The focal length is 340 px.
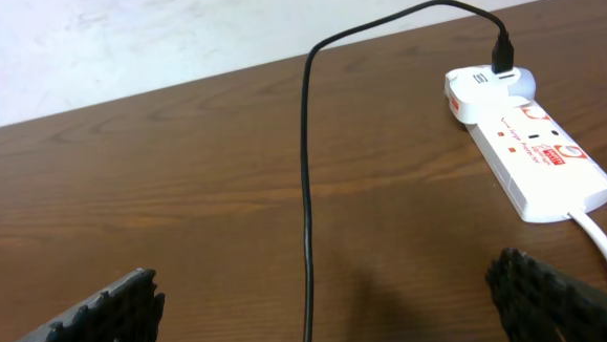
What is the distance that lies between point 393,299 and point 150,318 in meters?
0.187

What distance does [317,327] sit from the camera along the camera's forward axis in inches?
9.35

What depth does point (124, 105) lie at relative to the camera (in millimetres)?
633

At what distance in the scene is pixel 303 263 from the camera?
279mm

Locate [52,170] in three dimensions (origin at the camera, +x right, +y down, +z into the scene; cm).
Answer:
(-37.6, -0.1, 51.5)

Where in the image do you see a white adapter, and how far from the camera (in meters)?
(486, 84), 0.296 meters

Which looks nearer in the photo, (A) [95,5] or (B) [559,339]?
(B) [559,339]

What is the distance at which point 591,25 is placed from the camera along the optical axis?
1.403 ft

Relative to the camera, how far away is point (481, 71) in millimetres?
309

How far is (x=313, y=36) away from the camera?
22.62 inches

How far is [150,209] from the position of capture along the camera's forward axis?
15.13 inches

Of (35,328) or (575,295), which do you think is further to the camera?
(35,328)

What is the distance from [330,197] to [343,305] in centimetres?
10.8

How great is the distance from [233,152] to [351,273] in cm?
23.0

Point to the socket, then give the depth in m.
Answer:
(534, 151), 0.268 m

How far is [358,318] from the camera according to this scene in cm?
23.5

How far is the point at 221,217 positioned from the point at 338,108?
20.3cm

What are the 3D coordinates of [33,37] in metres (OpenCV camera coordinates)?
(-0.470, -0.232, 0.594)

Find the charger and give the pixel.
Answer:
[306,189]

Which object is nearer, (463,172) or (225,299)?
(225,299)
